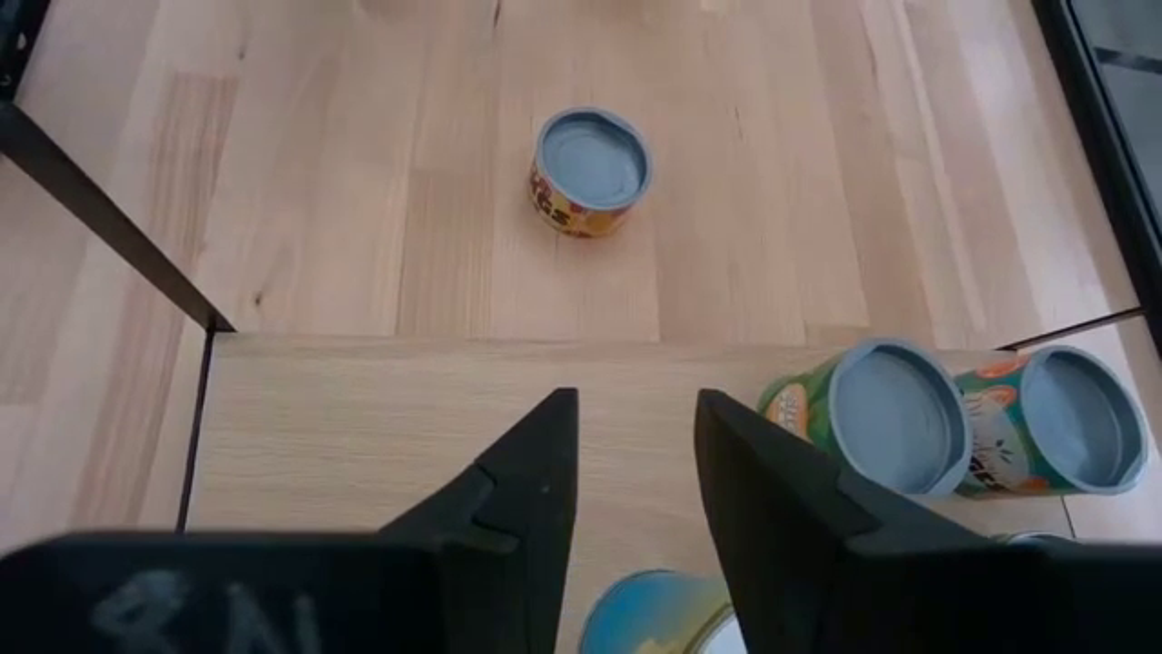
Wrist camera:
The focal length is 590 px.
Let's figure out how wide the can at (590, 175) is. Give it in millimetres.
60

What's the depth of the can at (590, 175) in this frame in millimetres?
319

